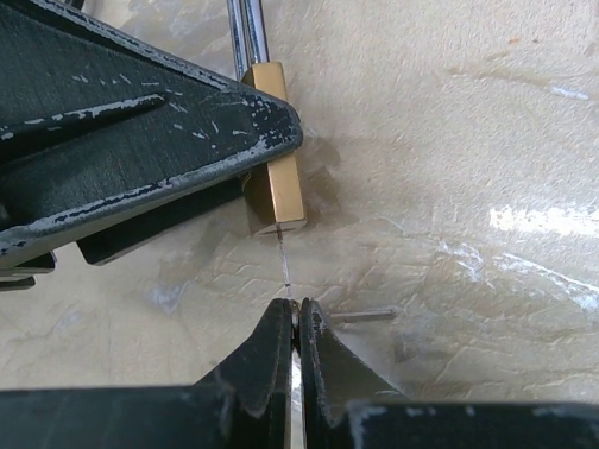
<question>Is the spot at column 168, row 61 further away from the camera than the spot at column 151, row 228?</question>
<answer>No.</answer>
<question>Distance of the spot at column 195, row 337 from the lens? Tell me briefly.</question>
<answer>About 0.202 meters.</answer>
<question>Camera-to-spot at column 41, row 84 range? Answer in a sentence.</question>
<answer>That's 0.110 meters.</answer>
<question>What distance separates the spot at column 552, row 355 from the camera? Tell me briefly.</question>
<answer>Close to 0.138 meters.</answer>
